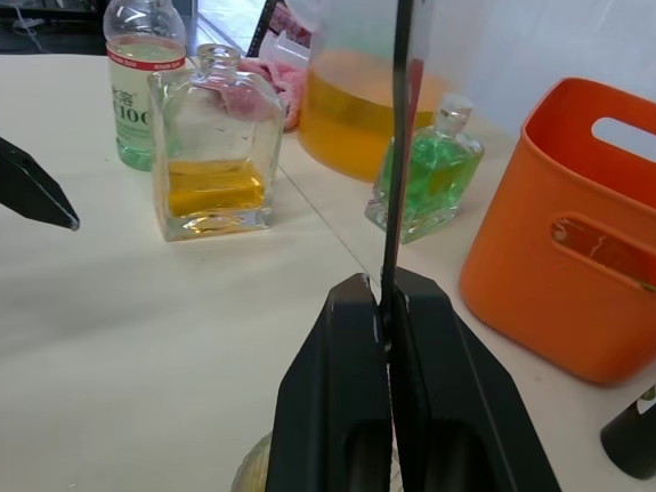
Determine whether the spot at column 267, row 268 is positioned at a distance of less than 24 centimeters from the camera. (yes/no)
No
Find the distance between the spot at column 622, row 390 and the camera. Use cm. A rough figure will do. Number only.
34
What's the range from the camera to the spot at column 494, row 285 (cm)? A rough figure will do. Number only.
33
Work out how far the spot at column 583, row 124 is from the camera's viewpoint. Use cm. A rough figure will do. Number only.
45
